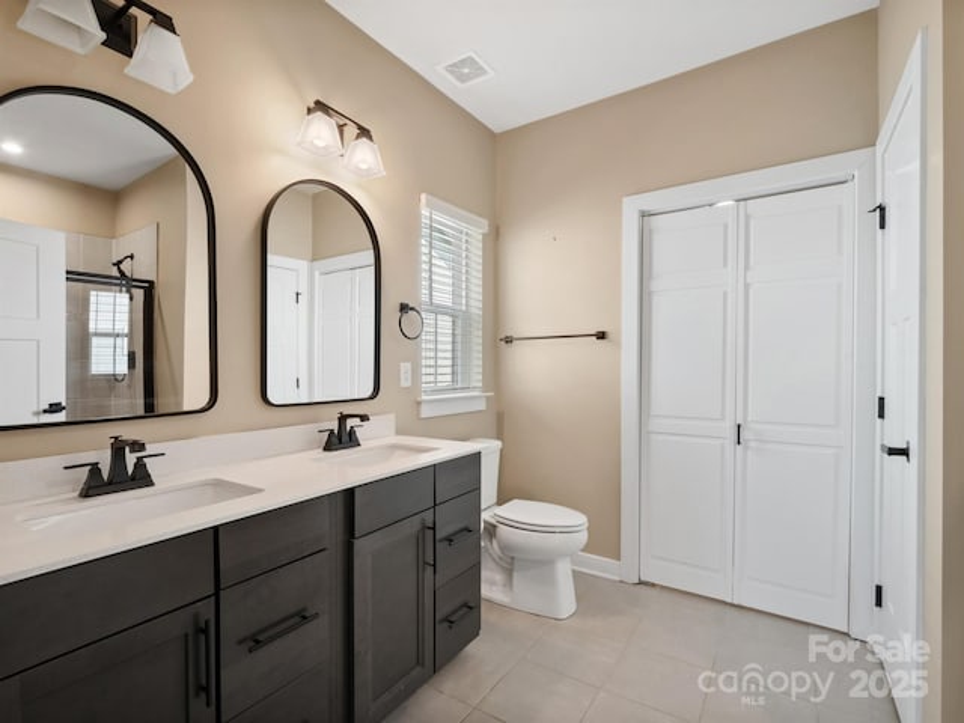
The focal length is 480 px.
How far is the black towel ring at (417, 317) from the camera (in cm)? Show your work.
Endpoints: (409, 303), (410, 340)
True size ≈ 18.7 cm
Size in pixels = √((410 - 409)² + (340 - 303)²) = 37 px
Depth = focal length · true size / size in pixels = 480 · 18.7 / 37 = 242.6 cm
